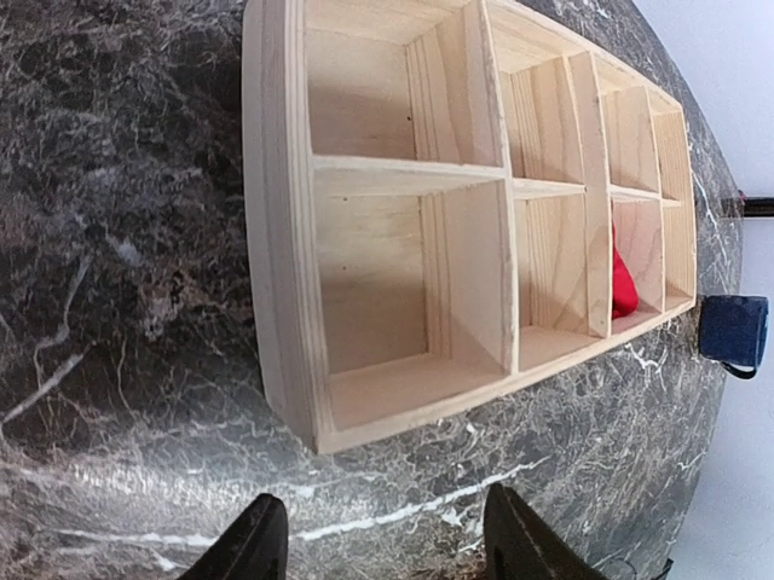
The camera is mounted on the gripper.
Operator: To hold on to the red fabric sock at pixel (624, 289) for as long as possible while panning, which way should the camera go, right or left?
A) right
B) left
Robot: A)
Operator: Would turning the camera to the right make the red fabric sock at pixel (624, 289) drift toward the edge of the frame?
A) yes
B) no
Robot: B)
